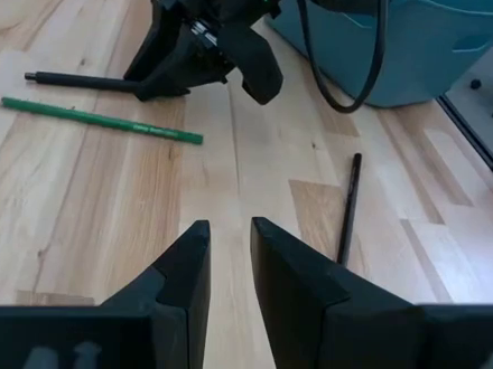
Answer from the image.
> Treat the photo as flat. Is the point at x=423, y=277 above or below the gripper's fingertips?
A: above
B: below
B
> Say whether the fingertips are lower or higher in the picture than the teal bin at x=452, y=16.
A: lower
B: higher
A
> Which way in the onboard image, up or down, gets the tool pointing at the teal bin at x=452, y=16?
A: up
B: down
A
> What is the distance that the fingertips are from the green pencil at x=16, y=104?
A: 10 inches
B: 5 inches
A
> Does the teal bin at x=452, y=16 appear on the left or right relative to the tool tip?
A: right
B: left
A
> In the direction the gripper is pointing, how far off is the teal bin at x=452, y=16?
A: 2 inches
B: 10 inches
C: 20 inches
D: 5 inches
B
